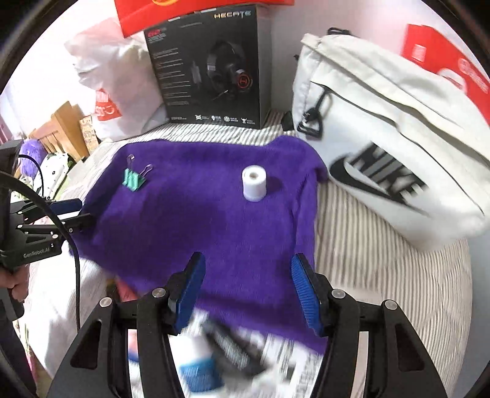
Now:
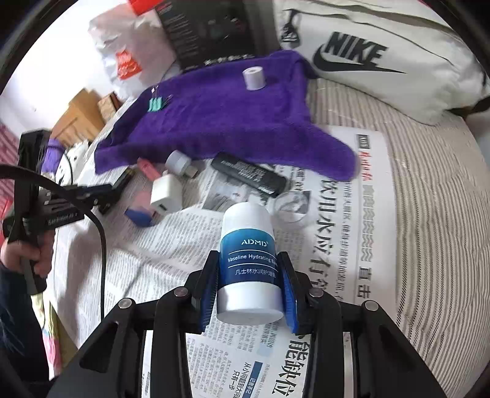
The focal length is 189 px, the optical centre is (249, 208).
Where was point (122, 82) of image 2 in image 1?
[99, 123]
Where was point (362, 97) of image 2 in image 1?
[373, 221]
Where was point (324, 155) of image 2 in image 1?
[318, 345]
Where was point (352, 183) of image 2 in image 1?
hidden
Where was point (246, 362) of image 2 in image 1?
out of view
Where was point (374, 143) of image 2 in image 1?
hidden
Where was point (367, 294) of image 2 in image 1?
out of view
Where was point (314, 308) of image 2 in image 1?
on the gripper
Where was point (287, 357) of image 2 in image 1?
out of view
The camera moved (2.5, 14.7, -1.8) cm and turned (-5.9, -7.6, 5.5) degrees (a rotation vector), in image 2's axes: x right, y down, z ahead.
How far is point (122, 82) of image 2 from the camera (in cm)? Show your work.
Match in image 1: (99, 123)
Lens distortion: too large to triangulate
Depth by eye ≈ 34.1 cm
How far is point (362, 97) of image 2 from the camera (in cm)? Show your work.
Match in image 1: (373, 221)
Lens distortion: too large to triangulate
Depth by eye ≈ 20.9 cm
